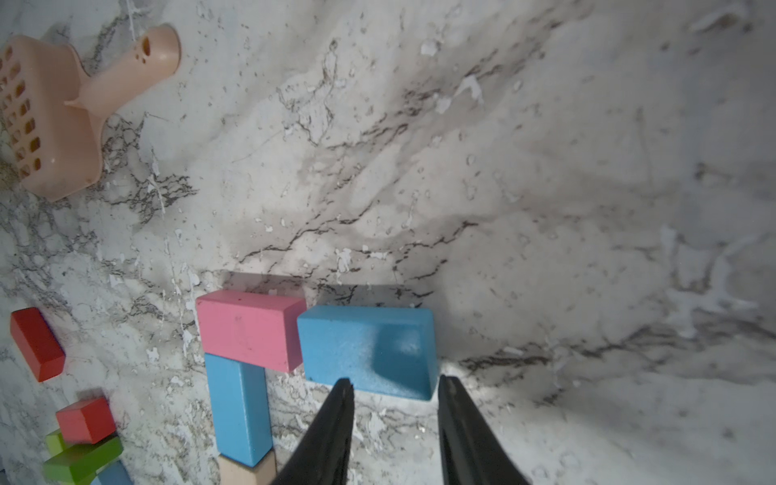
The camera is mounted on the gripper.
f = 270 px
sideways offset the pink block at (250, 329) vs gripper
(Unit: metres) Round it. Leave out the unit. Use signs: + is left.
0.07
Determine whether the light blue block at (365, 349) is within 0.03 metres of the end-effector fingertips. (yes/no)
Yes
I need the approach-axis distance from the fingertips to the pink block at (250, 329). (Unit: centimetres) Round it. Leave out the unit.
3
